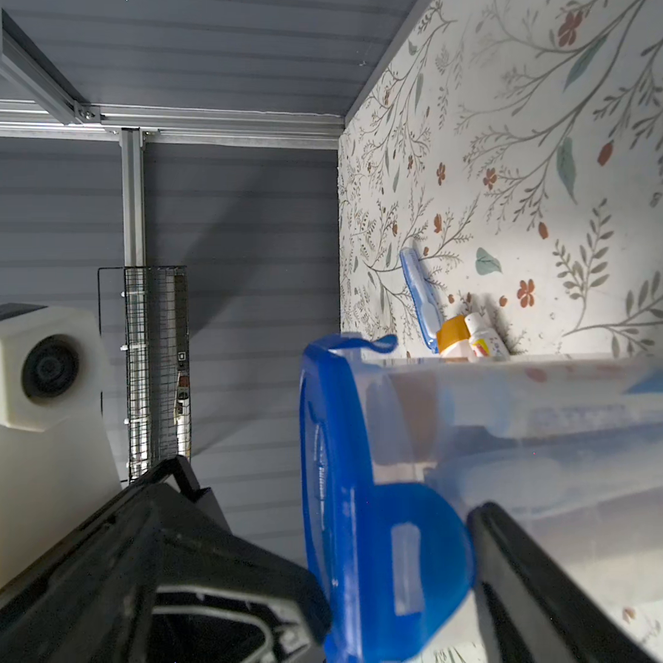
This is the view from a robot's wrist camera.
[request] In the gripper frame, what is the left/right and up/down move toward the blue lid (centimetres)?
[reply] Right 0.7 centimetres and up 1.3 centimetres.
